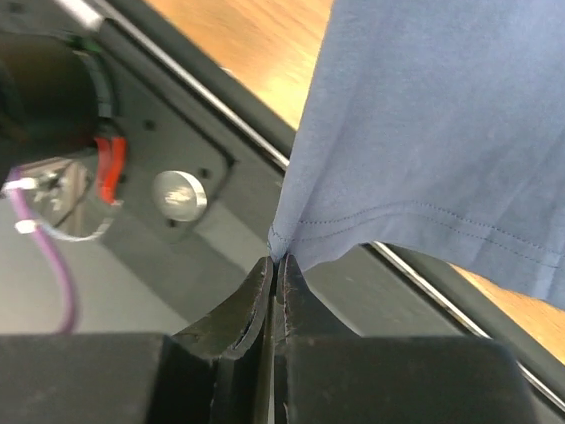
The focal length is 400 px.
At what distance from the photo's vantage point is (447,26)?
0.145 metres

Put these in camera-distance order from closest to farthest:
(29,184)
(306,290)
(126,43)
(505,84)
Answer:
(306,290) → (505,84) → (126,43) → (29,184)

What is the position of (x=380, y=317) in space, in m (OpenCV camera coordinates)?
(0.054, 0.058, 0.215)

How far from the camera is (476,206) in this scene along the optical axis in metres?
0.166

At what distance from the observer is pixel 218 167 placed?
0.713 ft

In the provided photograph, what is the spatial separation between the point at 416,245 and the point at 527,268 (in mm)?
46

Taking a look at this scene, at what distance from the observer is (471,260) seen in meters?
0.174

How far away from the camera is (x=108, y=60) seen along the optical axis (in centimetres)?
21.3

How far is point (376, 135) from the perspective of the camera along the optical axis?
0.508ft

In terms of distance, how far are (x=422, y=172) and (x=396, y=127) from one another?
2.3cm

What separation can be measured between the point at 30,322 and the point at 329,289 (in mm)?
239

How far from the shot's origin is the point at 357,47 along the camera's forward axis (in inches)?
5.68

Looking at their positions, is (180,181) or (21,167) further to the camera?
(180,181)

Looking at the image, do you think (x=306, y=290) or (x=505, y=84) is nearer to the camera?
(x=306, y=290)

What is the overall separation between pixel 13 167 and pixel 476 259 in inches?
8.23

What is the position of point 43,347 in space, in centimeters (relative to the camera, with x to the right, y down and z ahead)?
(-2.0, 1.2, 3.4)

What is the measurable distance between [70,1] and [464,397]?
0.254m

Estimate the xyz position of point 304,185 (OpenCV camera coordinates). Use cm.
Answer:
(0.8, -0.9, 14.2)

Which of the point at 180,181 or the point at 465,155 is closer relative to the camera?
the point at 465,155

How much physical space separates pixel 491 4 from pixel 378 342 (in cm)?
15.3

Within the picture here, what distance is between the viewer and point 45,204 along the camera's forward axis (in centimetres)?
28.5

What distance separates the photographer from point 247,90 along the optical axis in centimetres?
20.0

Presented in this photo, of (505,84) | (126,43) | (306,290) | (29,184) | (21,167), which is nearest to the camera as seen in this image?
(306,290)
